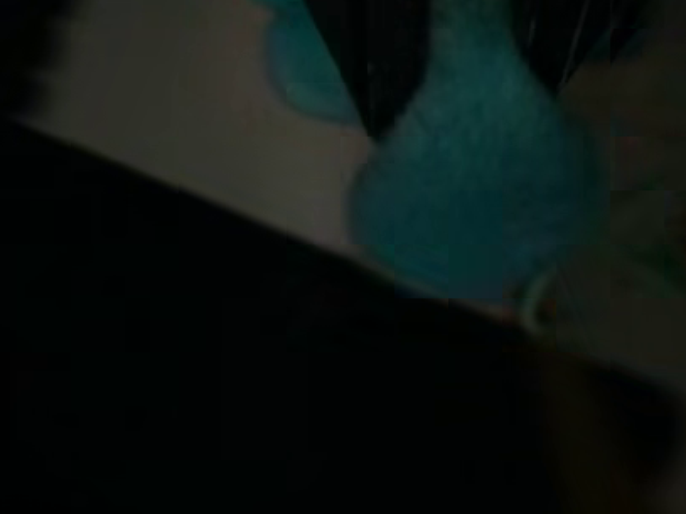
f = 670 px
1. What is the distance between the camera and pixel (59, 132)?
86.3 centimetres
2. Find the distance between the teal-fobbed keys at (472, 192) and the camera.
7.4 centimetres
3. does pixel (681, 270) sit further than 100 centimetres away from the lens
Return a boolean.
False
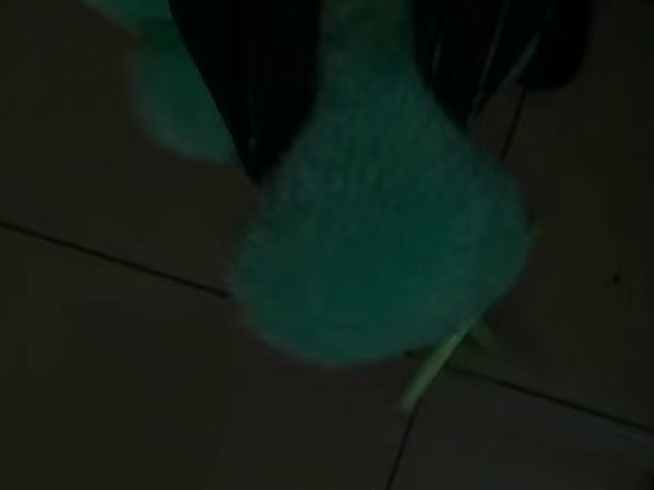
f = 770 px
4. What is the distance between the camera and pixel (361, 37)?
7.8 centimetres
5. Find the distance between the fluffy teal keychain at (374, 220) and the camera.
8.2 centimetres
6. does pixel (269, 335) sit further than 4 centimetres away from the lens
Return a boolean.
True
